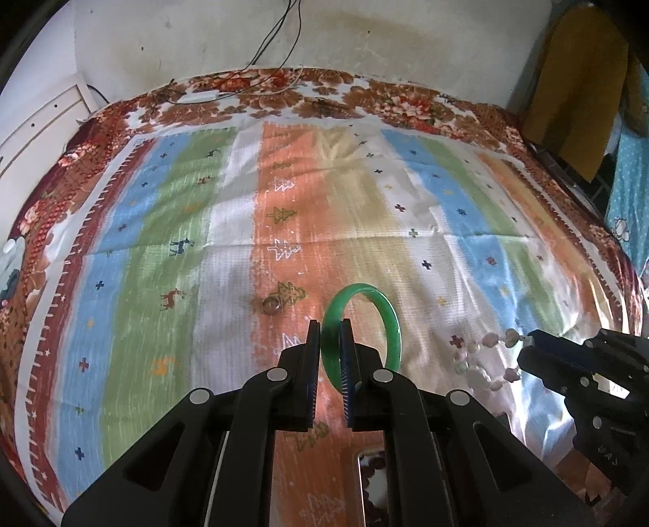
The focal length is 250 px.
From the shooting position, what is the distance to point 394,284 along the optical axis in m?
0.307

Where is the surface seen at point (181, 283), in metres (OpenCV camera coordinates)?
(-0.178, 0.019, 0.264)

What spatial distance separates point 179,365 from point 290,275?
167 mm

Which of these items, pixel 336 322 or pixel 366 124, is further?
pixel 366 124

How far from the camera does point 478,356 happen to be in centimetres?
25.4

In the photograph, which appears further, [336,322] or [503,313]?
[503,313]

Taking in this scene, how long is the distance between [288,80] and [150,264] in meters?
0.791

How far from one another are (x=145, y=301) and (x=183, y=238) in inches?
4.12

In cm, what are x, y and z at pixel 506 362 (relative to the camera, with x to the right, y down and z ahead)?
(23.0, 12.3, 24.7)

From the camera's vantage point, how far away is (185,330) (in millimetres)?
232

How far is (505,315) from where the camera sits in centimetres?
29.9

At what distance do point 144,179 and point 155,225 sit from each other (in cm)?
16.5

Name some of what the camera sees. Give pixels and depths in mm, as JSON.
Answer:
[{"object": "bed", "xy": [365, 227], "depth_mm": 359}]

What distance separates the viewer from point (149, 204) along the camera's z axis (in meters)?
0.337

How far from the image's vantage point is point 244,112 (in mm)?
584

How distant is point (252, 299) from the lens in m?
0.269

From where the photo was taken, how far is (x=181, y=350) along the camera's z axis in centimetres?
21.7

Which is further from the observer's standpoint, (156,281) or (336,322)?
(156,281)
